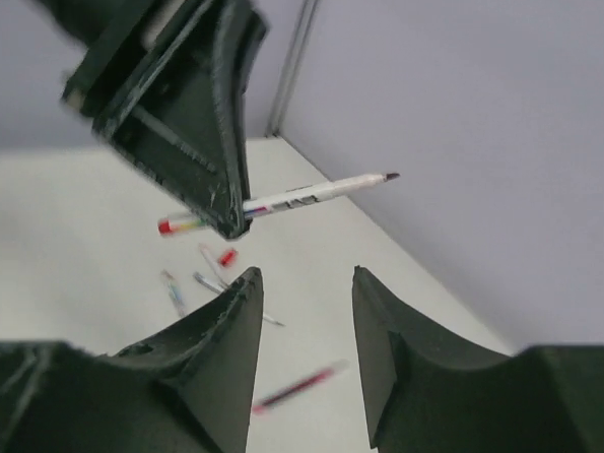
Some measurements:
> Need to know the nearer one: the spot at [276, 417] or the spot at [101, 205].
spot at [276, 417]
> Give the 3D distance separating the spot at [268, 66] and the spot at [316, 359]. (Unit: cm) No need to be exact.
68
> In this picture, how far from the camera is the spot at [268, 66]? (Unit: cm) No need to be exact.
91
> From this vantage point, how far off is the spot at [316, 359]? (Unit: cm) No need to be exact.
50
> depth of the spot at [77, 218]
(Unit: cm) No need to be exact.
57
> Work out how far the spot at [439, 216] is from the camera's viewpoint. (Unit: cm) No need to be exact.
74
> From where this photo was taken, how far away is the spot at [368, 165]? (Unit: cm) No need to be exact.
84
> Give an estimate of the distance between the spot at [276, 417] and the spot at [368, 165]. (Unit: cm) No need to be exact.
56
